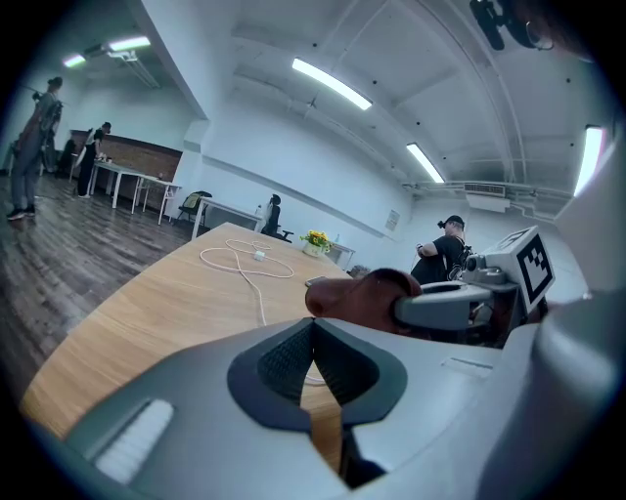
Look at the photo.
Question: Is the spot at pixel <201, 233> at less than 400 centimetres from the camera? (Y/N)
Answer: Y

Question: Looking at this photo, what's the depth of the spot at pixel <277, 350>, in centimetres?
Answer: 7.7 centimetres

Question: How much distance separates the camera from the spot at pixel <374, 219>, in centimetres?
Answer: 378.9 centimetres

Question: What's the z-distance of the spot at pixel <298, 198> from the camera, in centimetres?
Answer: 314.5 centimetres

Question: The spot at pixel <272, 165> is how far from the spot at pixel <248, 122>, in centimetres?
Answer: 103.5 centimetres

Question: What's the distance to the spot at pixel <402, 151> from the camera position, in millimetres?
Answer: 2730 millimetres

